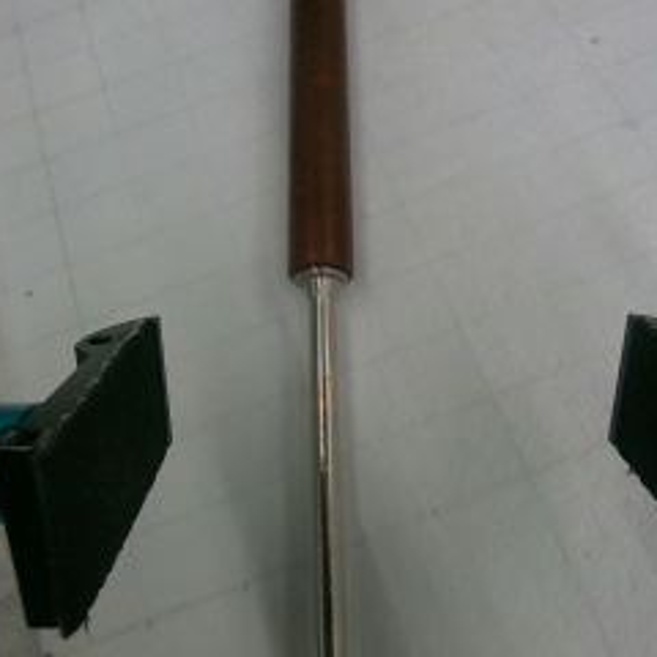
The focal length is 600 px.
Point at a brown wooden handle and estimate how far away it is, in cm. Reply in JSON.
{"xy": [318, 184], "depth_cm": 15.7}
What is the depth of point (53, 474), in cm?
6.6
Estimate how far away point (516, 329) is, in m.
0.153
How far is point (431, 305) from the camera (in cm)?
15.8
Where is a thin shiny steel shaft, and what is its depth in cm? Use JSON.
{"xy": [321, 280], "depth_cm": 15.4}
